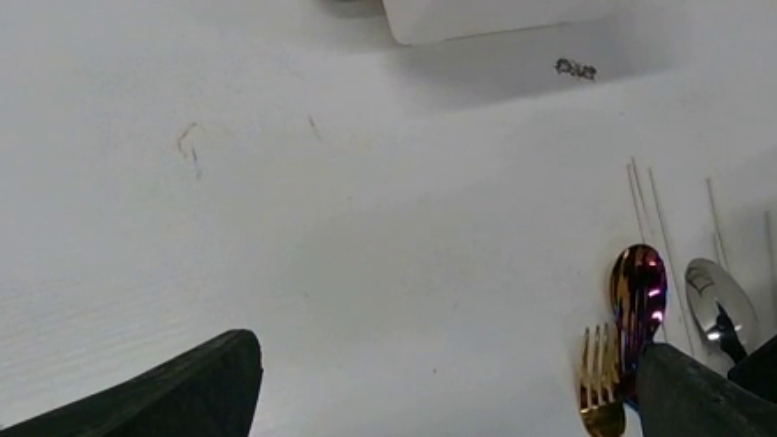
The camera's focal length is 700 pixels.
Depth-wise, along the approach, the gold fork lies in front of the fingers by 10.5 cm.
